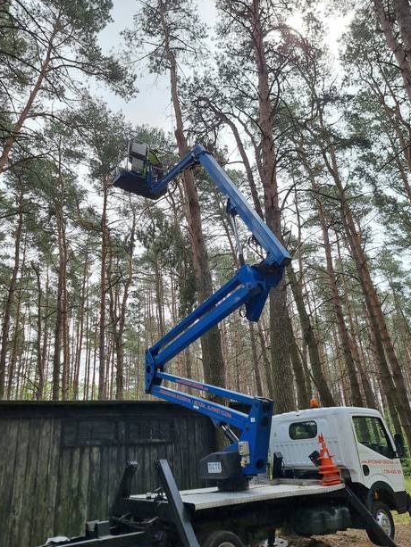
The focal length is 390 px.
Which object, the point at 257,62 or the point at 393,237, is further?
the point at 393,237

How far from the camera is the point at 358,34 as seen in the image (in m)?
12.9

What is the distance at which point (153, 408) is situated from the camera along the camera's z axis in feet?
25.2

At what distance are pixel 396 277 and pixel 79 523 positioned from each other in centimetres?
2759

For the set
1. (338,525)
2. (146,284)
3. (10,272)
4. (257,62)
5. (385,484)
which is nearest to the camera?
(338,525)

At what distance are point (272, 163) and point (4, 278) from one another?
1539cm

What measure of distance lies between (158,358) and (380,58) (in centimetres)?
1169

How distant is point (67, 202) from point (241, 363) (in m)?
22.5

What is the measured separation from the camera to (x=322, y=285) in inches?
858

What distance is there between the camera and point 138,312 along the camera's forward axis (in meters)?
27.6

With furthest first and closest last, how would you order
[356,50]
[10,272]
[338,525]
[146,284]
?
[146,284] → [10,272] → [356,50] → [338,525]

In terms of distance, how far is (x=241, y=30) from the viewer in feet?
37.3

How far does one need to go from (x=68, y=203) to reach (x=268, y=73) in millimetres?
9495

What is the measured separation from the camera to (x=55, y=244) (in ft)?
56.6

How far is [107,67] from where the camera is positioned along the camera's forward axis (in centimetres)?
1035

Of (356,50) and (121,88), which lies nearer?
(121,88)

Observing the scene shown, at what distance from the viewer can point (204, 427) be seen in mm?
8299

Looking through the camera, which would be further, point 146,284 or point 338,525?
point 146,284

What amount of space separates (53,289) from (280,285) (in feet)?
60.0

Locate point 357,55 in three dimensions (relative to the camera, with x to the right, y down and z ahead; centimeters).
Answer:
(502, -720, 1327)

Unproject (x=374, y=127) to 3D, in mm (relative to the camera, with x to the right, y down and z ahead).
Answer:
(6457, -5591, 15299)

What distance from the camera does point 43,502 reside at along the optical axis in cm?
615

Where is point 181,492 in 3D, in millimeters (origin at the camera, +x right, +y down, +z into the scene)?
(-322, 2961, 5217)
